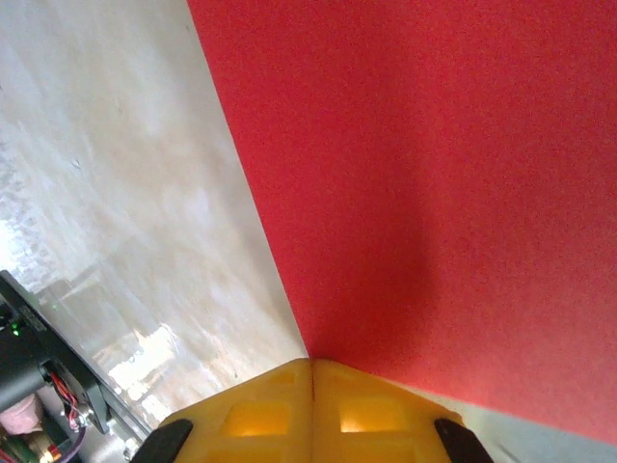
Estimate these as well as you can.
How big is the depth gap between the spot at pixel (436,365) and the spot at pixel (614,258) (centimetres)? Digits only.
2.3
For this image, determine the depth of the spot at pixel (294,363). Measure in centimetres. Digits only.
8.6
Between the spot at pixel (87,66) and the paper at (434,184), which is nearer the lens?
paper at (434,184)
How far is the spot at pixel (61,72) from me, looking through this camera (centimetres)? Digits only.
11.4
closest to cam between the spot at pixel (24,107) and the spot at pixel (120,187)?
spot at pixel (120,187)
